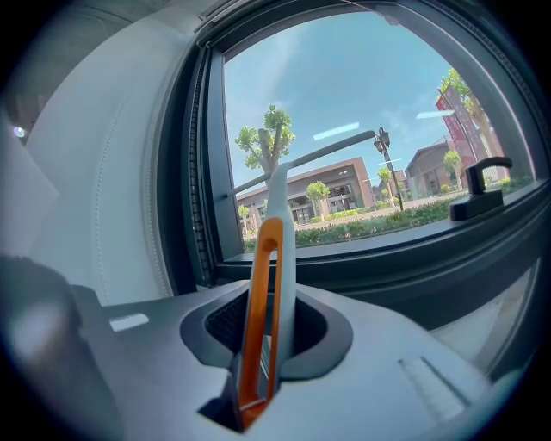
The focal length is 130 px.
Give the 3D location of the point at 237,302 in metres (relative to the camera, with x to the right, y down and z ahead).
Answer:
(-0.023, 0.057, 0.077)

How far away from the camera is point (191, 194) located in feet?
0.60

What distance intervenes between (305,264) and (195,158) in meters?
0.23

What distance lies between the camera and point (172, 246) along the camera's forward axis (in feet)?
0.57

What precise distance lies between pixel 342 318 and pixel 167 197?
0.837ft

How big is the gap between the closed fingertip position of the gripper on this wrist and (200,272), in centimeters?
12.5

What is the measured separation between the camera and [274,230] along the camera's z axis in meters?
0.10

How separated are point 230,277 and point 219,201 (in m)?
0.13

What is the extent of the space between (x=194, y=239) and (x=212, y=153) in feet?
0.51

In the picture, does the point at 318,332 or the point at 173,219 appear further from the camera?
the point at 173,219

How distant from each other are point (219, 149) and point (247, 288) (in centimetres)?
25.5

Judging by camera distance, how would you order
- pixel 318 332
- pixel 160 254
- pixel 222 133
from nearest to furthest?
pixel 318 332
pixel 160 254
pixel 222 133

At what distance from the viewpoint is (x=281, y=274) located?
83mm

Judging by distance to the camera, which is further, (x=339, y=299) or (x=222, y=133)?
(x=222, y=133)

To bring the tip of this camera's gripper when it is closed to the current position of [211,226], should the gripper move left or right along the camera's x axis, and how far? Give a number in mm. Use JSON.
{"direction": "left", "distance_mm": 90}

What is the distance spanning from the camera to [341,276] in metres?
0.11

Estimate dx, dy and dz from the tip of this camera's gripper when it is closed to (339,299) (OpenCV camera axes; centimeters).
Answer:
(4.8, -0.4, -4.1)

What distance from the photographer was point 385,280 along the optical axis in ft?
0.28

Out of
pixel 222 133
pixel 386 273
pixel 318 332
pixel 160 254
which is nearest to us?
pixel 318 332

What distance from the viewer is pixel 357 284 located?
0.10 metres

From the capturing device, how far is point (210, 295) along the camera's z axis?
2.70 inches

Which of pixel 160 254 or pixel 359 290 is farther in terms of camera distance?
pixel 160 254

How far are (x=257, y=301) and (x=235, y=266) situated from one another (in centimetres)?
9.9

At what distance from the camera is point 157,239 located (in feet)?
0.57

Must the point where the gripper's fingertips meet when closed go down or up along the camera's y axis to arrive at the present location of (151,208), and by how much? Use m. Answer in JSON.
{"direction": "up", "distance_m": 0.069}

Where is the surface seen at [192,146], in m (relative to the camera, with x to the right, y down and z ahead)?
(-0.139, -0.124, 0.193)

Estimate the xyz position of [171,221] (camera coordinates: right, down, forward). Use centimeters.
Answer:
(-15.9, 0.7, 17.9)
